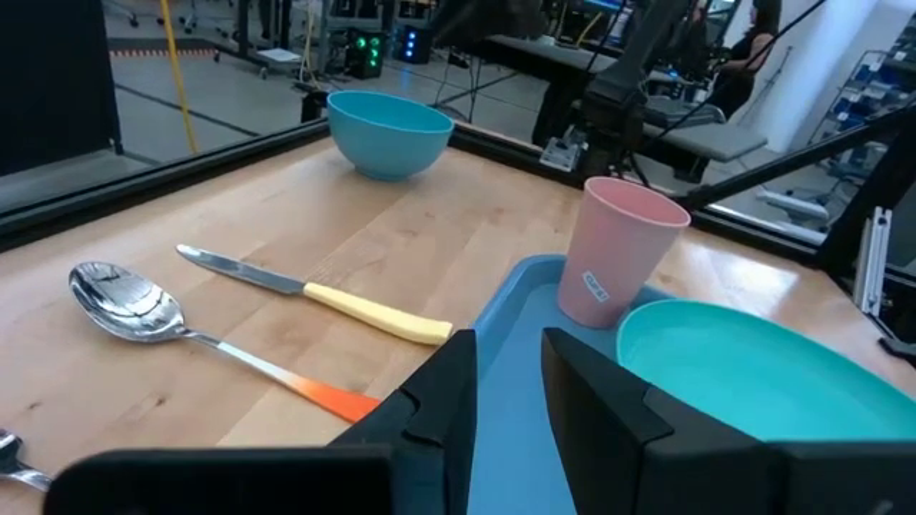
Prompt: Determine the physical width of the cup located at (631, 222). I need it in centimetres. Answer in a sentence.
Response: From the image, the width of the cup located at (631, 222) is estimated at 6.6 cm.

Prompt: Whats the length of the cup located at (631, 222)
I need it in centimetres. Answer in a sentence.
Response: Based on the photo, the length of the cup located at (631, 222) is estimated at 12.4 cm.

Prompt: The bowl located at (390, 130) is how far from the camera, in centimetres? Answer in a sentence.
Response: The distance between the lens and the bowl located at (390, 130) is 49.9 cm.

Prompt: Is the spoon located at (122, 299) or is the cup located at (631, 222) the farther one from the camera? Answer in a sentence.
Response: Checking the spoon located at (122, 299) against the cup located at (631, 222), the farther from the camera turns out to be the cup.

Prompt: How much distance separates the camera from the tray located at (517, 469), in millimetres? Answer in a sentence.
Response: Seen from the camera, the tray located at (517, 469) lies at a depth of 247 mm.

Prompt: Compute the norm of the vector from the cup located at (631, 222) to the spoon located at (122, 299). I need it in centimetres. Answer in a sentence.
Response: The 3D distance between the cup located at (631, 222) and the spoon located at (122, 299) comes to 32.2 cm.

